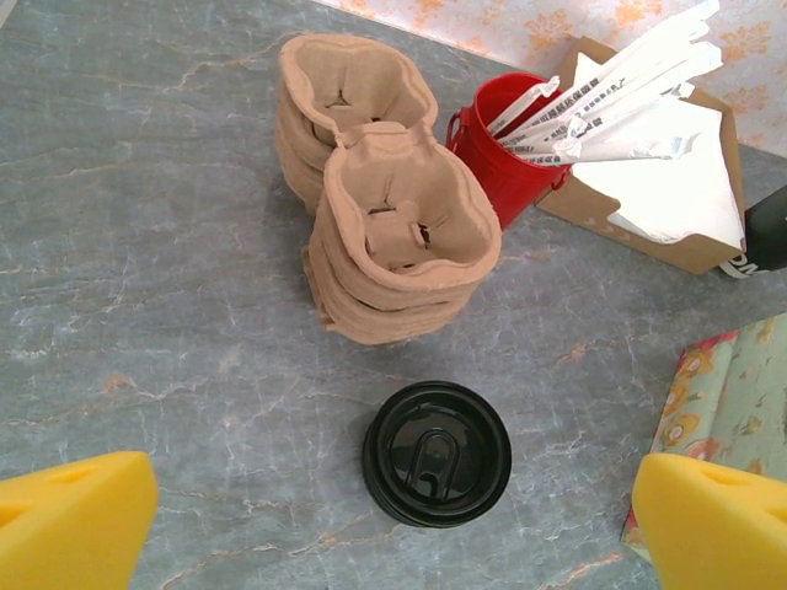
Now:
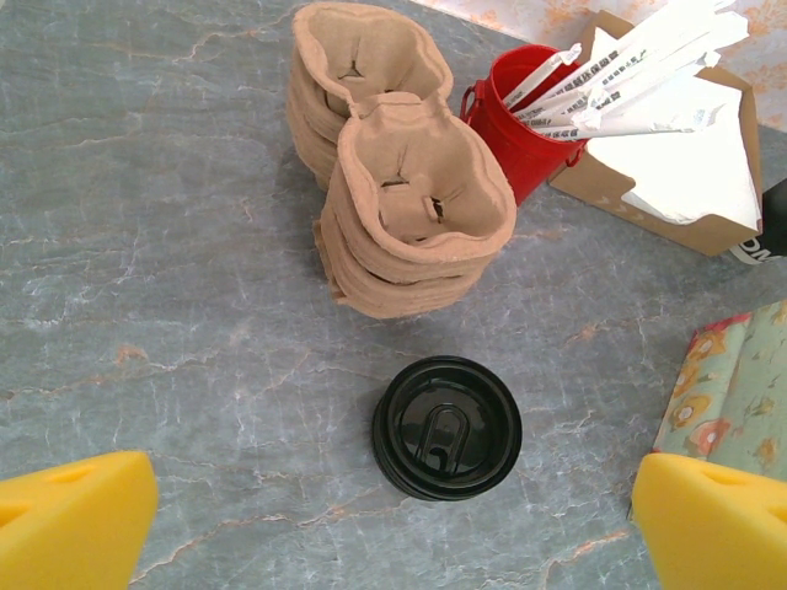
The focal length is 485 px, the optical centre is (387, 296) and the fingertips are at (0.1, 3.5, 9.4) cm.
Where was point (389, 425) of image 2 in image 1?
[378, 453]
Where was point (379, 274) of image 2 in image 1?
[366, 302]
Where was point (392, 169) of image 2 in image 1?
[379, 196]
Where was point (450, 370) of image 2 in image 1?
[439, 395]
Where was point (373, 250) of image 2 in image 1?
[359, 278]
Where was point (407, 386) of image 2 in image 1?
[396, 412]
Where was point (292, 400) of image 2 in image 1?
[282, 426]
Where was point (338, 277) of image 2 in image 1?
[327, 304]
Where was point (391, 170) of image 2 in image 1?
[378, 197]
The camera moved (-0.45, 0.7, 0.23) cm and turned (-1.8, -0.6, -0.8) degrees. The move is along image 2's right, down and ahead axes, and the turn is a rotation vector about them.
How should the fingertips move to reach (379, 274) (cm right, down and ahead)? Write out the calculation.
Same point in image 1: (366, 302)
Lens distortion: small, but there's too little parallax to triangulate reliably
Depth by eye ≈ 29.0 cm
Right of the camera = (x - centre x) * depth / focal length = (379 - 387) * 29.0 / 485 = -0.5 cm
Down from the camera = (y - centre y) * depth / focal length = (274 - 296) * 29.0 / 485 = -1.3 cm
Offset = (right, down, depth) - fingertips = (-0.5, -1.3, 29.0) - (0.1, 3.5, 9.4) = (-0.6, -4.8, 19.6) cm
Would closing now pinch that exact spot? no
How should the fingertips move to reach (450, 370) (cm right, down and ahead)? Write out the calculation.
Same point in image 1: (439, 395)
Lens distortion: small
With the camera's turn undone = (439, 395) rotated by (1.8, 0.6, 0.8) degrees = (443, 380)
Shift in y = 380 - 370 = 10 px
Pixels from centre = 380 - 296 = 84 px
Depth = (focal length * move down - pixels from centre * move ahead) / shift = (485 * 0.7 - 84 * 0.23) / 10 = (339.5 - 19.32) / 10 = 320.18 / 10 = 32.0 cm
Right of the camera = (x - centre x) * depth / focal length = (450 - 387) * 32.0 / 485 = 4.2 cm
Down from the camera = (y - centre y) * depth / focal length = (370 - 296) * 32.0 / 485 = 4.9 cm
Offset = (right, down, depth) - fingertips = (4.2, 4.9, 32.0) - (0.1, 3.5, 9.4) = (4.1, 1.4, 22.6) cm
Would closing now pinch that exact spot? no
